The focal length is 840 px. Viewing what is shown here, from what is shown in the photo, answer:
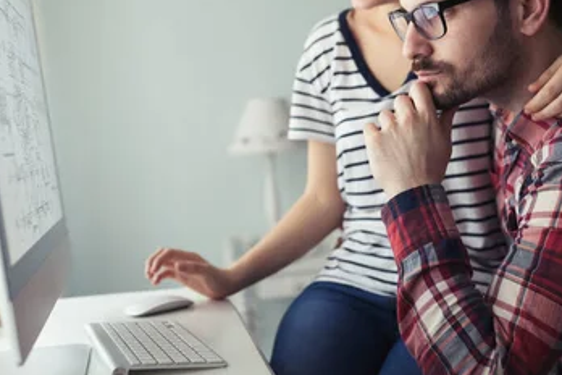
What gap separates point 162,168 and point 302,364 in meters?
2.07

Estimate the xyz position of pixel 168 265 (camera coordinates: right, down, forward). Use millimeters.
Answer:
(-180, 125, 1336)

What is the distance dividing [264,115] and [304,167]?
37cm

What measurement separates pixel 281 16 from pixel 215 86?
0.38 meters

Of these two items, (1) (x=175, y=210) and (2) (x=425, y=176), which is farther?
(1) (x=175, y=210)

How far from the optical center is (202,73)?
10.6ft

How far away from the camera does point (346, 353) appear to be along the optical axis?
4.21 feet

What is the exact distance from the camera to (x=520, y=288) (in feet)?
3.00

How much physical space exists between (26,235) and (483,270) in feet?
2.47

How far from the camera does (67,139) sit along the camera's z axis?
10.4 feet

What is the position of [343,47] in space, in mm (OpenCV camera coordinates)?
(115, -258, 1545)

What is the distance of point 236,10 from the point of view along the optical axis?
325 centimetres

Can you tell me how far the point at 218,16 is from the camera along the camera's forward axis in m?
3.24

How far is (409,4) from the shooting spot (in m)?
1.12

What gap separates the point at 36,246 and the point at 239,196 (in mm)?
2353

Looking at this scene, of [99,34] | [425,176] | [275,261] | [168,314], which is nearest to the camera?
[425,176]

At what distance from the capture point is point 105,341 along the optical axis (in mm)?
1030

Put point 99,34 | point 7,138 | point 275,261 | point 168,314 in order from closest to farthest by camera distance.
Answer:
point 7,138 < point 168,314 < point 275,261 < point 99,34

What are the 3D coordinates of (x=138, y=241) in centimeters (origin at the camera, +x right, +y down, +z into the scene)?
(-56, 21, 326)

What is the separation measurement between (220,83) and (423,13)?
86.9 inches

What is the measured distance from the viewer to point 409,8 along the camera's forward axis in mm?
1124

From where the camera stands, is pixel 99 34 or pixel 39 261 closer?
pixel 39 261

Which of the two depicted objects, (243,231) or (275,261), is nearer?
(275,261)
